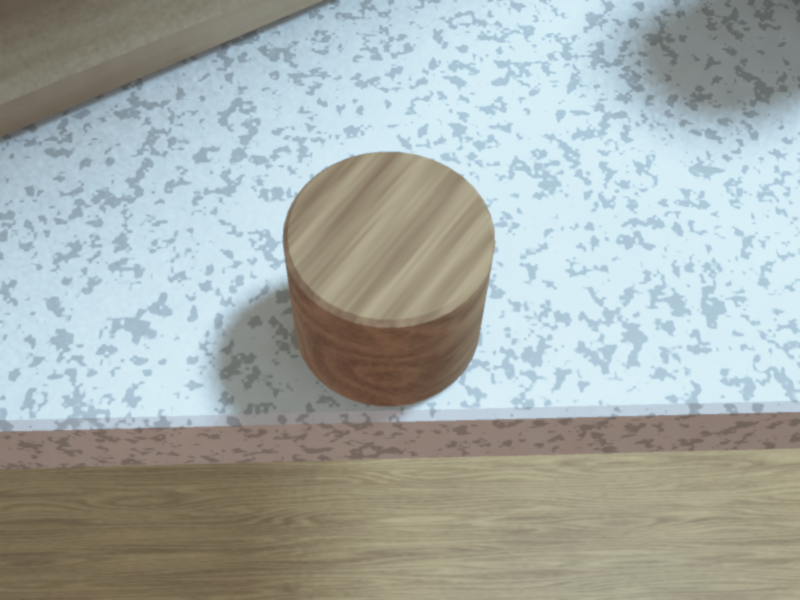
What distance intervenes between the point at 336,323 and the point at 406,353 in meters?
0.02

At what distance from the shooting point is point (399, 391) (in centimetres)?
23.5

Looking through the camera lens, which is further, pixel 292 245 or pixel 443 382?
pixel 443 382

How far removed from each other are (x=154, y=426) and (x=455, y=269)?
8.2 centimetres

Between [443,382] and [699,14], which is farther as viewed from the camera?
[699,14]

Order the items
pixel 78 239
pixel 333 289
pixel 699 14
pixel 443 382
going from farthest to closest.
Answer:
pixel 699 14, pixel 78 239, pixel 443 382, pixel 333 289

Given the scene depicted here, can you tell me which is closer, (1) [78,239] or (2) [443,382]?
(2) [443,382]

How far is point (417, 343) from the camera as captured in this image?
21.7cm

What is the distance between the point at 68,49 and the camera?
0.28 meters

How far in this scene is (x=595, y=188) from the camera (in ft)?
0.91

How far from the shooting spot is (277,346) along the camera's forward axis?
251mm

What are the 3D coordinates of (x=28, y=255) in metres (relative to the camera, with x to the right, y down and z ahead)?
(-0.094, -0.011, 0.263)

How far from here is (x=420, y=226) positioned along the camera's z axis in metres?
0.22

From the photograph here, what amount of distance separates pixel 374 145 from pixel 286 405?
8.1 cm

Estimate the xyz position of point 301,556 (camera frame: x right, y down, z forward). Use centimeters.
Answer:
(-11.2, 29.1, 117.5)

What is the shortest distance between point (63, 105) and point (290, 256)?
10.5 cm

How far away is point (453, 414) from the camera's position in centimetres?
24.4

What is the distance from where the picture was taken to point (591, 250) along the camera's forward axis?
10.51 inches

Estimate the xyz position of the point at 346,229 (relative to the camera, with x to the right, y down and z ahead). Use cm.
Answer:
(-1.1, -1.5, 22.0)

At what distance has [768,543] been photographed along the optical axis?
3.912 ft

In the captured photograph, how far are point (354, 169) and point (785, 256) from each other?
0.12 metres

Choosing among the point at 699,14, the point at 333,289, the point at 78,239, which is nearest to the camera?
the point at 333,289
